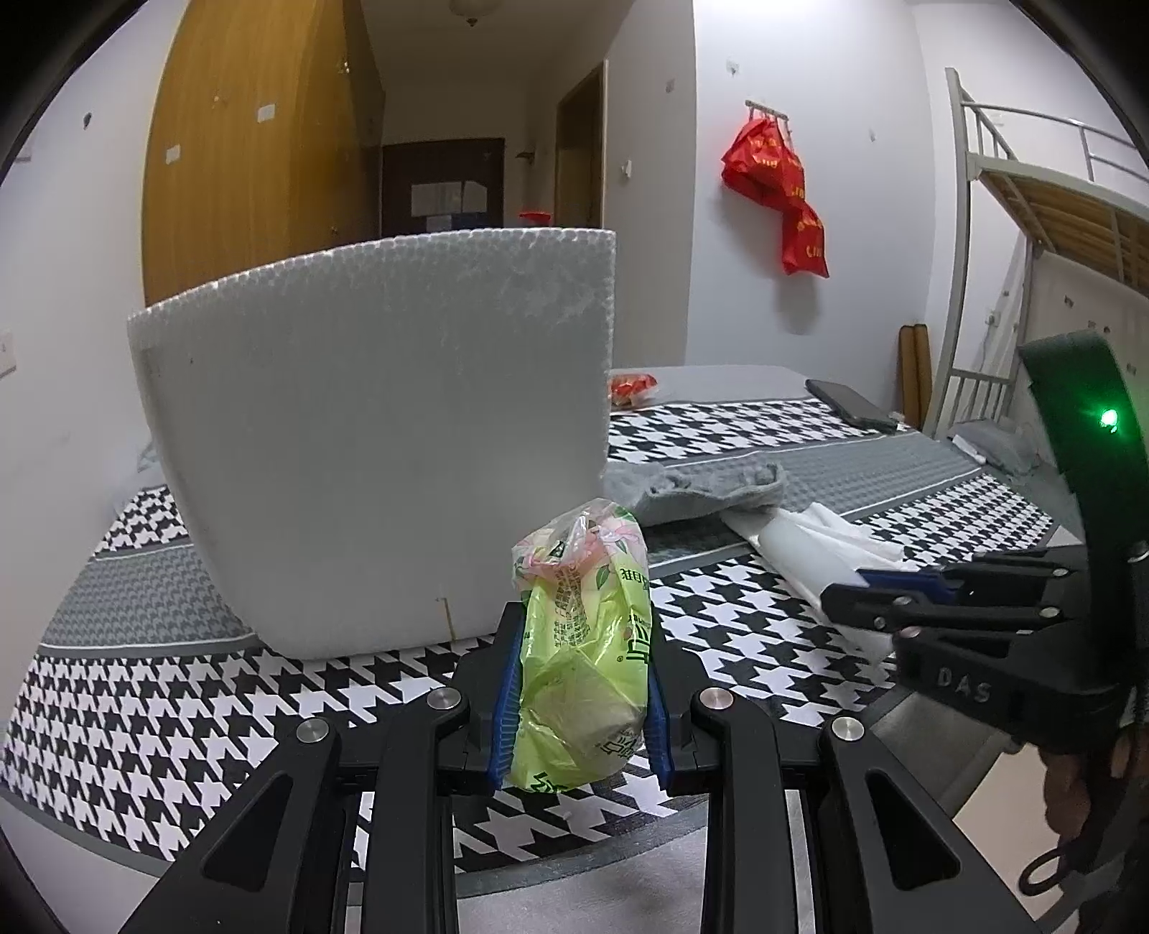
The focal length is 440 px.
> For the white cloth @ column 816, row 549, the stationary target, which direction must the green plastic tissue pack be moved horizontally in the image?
right
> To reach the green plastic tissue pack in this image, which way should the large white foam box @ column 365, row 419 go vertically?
down
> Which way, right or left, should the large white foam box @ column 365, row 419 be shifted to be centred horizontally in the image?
right
